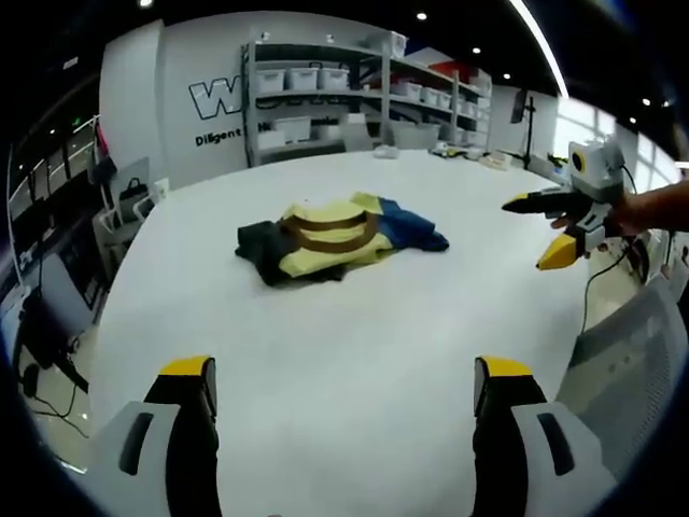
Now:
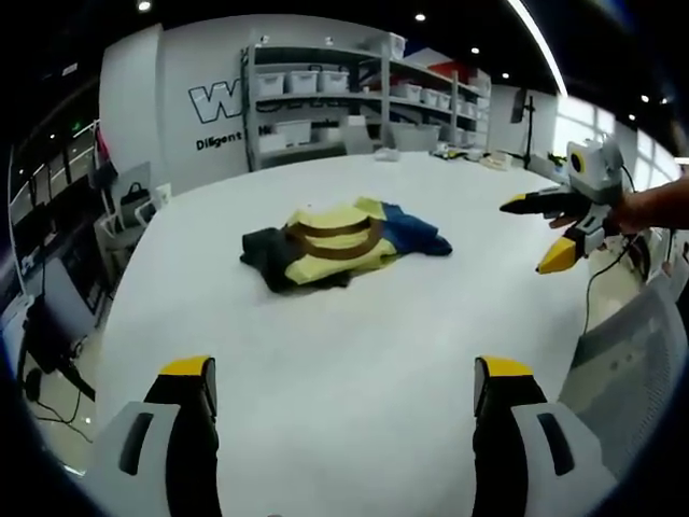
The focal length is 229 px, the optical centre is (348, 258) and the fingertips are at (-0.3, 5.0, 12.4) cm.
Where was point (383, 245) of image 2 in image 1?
[379, 239]
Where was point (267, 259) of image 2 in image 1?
[263, 252]
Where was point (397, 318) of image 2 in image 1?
[393, 313]
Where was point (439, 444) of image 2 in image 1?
[439, 442]
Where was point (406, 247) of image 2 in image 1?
[402, 242]
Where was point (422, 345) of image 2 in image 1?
[419, 341]
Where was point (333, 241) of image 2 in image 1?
[328, 235]
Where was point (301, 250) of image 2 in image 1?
[296, 243]
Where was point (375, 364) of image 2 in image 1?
[370, 360]
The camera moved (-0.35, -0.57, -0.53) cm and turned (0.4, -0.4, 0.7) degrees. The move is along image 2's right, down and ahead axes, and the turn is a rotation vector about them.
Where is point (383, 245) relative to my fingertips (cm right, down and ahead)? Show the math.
Match in image 1: (379, 239)
Lens distortion: small
With the camera's turn undone = (379, 239) rotated by (-0.4, 0.4, -0.7) degrees = (380, 240)
Shift in y = 240 - 245 = -5 px, too small to triangulate
Depth by eye ≈ 33.5 cm
Right of the camera = (x - centre x) · depth / focal length = (383 - 348) · 33.5 / 229 = 5.1 cm
Down from the camera = (y - centre y) · depth / focal length = (245 - 258) · 33.5 / 229 = -1.9 cm
From the fingertips = (right, down, depth) - fingertips = (5.1, -1.9, 33.5) - (-0.3, 5.0, 12.4) = (5.4, -6.9, 21.1) cm
Between the fingers? no
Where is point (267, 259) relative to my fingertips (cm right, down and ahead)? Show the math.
Match in image 1: (263, 252)
Lens distortion: small
With the camera's turn undone = (263, 252) rotated by (-0.4, 0.4, -0.7) degrees = (265, 255)
Shift in y = 255 - 259 = -4 px, too small to triangulate
Depth by eye ≈ 29.0 cm
Right of the camera ≈ -10.8 cm
Down from the camera ≈ 0.1 cm
From the fingertips = (right, down, depth) - fingertips = (-10.8, 0.1, 29.0) - (-0.3, 5.0, 12.4) = (-10.5, -4.9, 16.6) cm
Between the fingers? no
